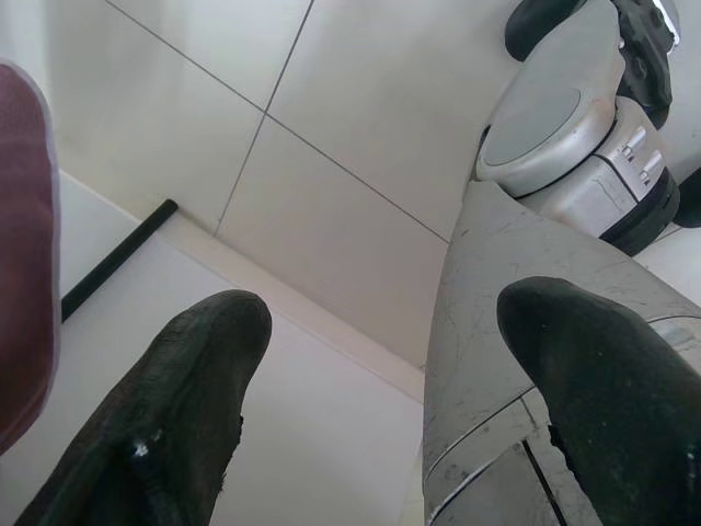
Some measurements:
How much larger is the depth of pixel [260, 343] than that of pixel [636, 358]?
3.6 centimeters
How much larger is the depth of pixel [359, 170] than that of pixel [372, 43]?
14.7 centimeters
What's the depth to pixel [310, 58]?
69.7 centimeters
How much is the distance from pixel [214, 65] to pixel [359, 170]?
31.3 centimeters
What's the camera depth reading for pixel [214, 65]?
77.4 centimeters
